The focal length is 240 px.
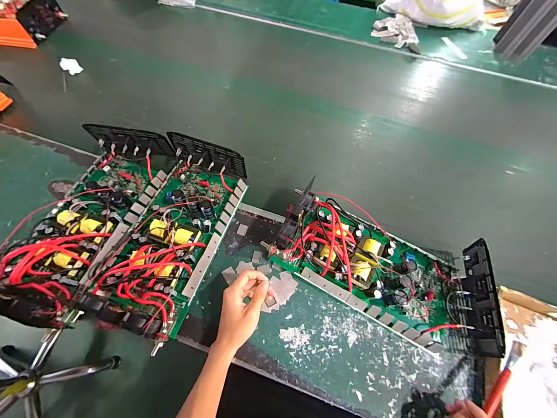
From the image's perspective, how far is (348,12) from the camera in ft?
3.407

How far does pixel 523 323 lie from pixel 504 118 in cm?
63.7

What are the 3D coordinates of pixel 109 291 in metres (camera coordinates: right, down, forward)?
(-0.314, 0.153, 0.437)

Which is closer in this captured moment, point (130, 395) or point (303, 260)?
point (303, 260)

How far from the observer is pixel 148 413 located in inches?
34.90

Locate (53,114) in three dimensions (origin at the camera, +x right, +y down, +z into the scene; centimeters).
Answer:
(-65.0, -27.4, 68.4)

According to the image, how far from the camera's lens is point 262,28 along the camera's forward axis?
0.917m

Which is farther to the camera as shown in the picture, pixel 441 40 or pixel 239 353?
pixel 441 40

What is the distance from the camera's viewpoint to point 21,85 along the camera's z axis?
711mm

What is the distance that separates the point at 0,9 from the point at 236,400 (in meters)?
1.434

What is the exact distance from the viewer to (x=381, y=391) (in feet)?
1.256

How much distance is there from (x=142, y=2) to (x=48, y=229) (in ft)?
3.370

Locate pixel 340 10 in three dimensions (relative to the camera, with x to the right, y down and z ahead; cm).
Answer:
(27.1, -87.6, 104.2)

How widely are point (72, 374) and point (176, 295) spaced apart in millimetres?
928

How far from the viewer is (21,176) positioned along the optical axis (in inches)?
21.92

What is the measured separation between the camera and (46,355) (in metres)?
0.935

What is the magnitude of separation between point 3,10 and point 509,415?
1.758 metres

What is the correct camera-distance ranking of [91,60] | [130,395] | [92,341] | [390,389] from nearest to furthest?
[390,389] → [91,60] → [130,395] → [92,341]

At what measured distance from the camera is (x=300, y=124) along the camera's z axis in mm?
670

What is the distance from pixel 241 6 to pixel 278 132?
0.744 metres

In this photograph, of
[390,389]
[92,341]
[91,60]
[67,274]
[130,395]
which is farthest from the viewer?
[92,341]

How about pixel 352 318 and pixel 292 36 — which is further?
pixel 292 36

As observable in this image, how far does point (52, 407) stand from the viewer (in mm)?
913
